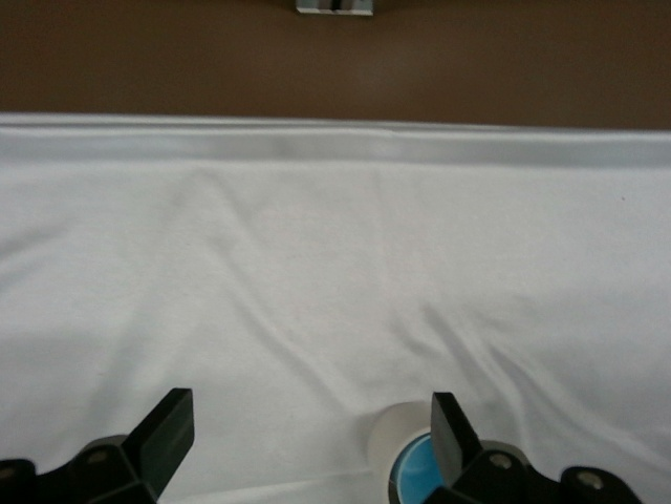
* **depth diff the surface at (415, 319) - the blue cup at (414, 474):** 0.102 meters
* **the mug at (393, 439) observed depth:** 0.333 meters
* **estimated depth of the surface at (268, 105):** 0.409 meters
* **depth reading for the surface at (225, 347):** 0.383 meters
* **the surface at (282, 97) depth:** 0.411 meters
